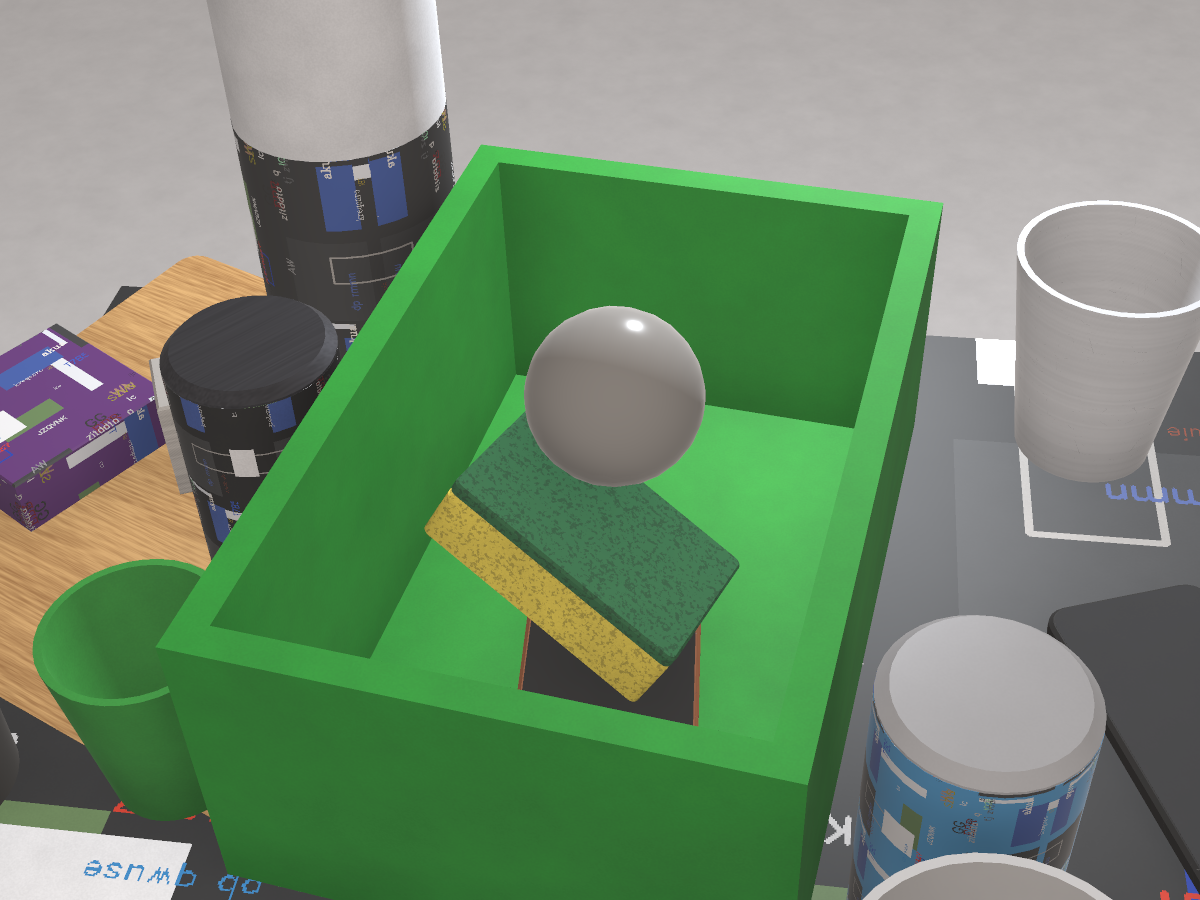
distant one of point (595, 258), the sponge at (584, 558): Point (595, 258).
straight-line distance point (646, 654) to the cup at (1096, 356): 0.226 m.
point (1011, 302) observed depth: 2.168 m.
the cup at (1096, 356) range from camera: 0.650 m.
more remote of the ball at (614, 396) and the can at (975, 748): The ball.
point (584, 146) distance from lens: 2.502 m.
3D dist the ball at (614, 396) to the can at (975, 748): 0.182 m.
